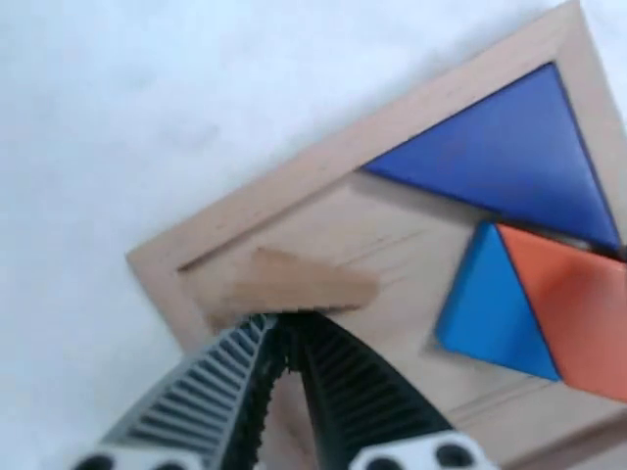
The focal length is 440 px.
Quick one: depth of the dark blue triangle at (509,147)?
Roughly 10.1cm
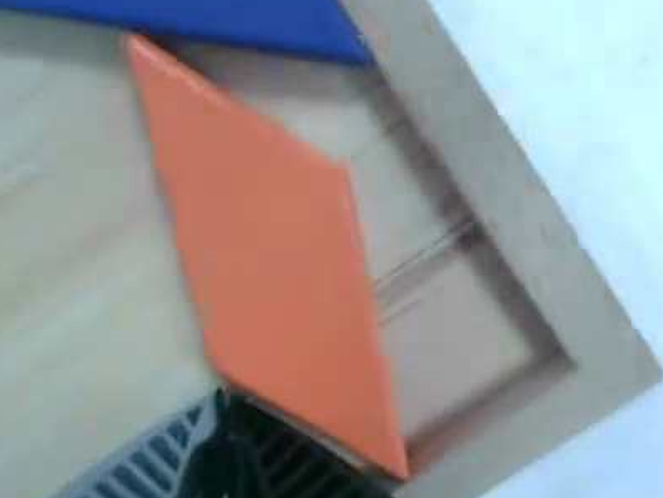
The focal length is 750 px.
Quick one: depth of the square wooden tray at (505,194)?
Roughly 10.5cm
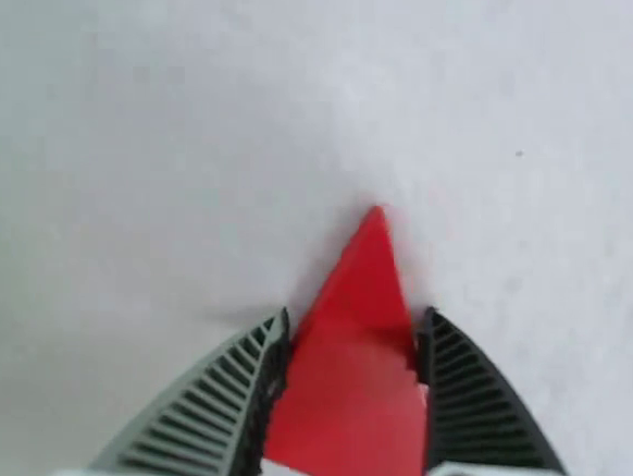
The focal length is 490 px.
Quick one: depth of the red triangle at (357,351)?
Roughly 12.1cm
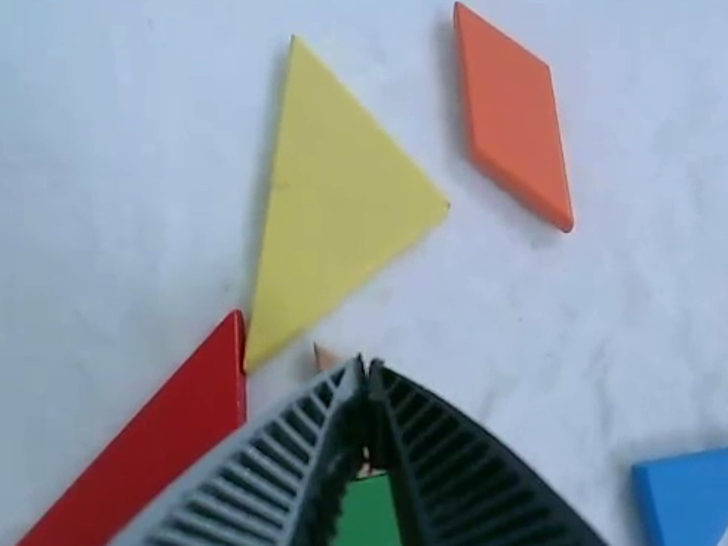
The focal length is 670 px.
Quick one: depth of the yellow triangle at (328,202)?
Roughly 16.8cm
